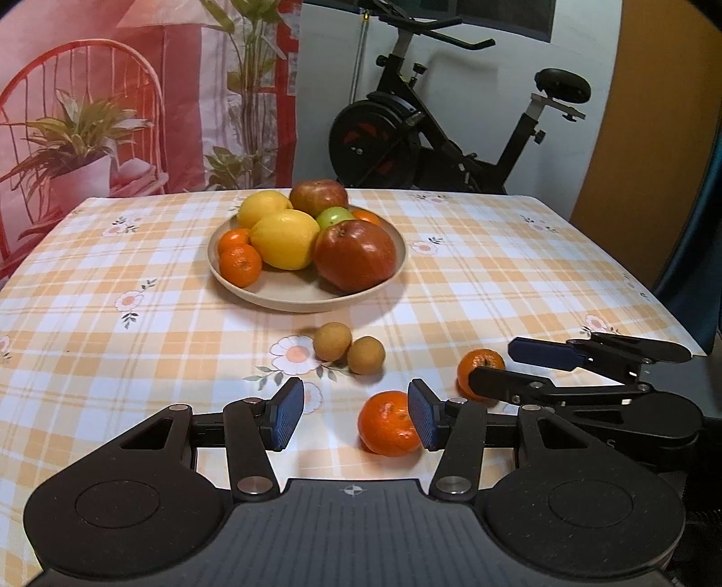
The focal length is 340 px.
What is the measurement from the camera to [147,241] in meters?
0.353

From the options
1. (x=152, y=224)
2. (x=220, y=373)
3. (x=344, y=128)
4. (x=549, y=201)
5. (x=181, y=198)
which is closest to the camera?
(x=220, y=373)

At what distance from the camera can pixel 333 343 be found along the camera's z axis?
234mm

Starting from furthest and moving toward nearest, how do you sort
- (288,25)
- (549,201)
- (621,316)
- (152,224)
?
(549,201)
(288,25)
(152,224)
(621,316)

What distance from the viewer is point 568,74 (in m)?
0.684

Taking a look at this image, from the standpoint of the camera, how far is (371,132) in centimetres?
130.7

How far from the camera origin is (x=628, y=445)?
9.9 centimetres

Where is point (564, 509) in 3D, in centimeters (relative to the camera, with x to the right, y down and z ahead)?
(4.0, 3.8, 4.6)

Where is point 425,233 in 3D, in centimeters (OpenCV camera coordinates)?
(9.1, -9.2, 41.6)

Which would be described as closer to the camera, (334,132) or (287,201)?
(287,201)

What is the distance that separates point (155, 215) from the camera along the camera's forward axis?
409 millimetres

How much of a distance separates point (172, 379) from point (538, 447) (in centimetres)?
23.1

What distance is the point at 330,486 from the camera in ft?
0.199

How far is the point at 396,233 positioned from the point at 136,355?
277 mm

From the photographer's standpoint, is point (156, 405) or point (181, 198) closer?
point (156, 405)

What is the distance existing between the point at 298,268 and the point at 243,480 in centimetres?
25.0

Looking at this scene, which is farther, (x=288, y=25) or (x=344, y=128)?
(x=344, y=128)

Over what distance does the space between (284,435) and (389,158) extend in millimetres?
1404

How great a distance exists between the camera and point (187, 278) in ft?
1.004

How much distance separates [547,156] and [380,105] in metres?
0.735

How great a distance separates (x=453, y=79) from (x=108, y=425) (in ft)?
5.385

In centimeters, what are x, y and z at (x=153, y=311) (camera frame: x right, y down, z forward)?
(-17.9, 0.5, 26.5)

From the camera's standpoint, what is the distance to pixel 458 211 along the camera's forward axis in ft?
1.583
